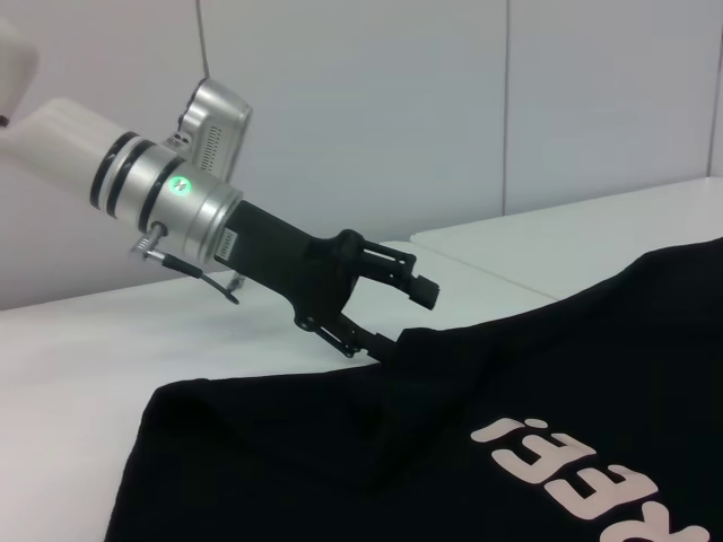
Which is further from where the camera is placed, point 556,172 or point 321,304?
point 556,172

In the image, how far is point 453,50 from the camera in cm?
89.2

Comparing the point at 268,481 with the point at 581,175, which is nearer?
the point at 268,481

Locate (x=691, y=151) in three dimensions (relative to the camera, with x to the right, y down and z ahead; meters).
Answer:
(0.512, -0.192, 1.095)

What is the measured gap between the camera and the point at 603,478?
1.208 feet

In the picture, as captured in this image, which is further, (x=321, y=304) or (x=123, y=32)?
(x=123, y=32)

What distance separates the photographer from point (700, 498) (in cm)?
35.0

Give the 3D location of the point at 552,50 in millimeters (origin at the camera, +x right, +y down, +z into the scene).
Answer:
(253, -306, 947)

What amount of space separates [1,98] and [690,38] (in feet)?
3.12

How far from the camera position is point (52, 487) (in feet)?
1.32

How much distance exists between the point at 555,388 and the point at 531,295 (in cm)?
19.9

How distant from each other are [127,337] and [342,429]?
0.27 meters

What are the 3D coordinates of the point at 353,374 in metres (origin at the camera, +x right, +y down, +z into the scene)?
(-0.011, 0.074, 0.496)

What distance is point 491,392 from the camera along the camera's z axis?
46.8cm

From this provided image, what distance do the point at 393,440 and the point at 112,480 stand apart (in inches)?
6.58

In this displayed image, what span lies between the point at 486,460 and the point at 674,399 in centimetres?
14.7

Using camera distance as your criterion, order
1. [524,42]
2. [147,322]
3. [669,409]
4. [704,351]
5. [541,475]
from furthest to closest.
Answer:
1. [524,42]
2. [147,322]
3. [704,351]
4. [669,409]
5. [541,475]

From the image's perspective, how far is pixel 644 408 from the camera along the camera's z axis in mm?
440

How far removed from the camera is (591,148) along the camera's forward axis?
40.09 inches

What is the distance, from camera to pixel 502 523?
33.8cm

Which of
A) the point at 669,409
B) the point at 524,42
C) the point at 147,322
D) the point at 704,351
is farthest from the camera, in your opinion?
the point at 524,42

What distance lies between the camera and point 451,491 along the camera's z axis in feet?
1.19

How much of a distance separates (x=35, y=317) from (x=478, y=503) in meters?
0.50
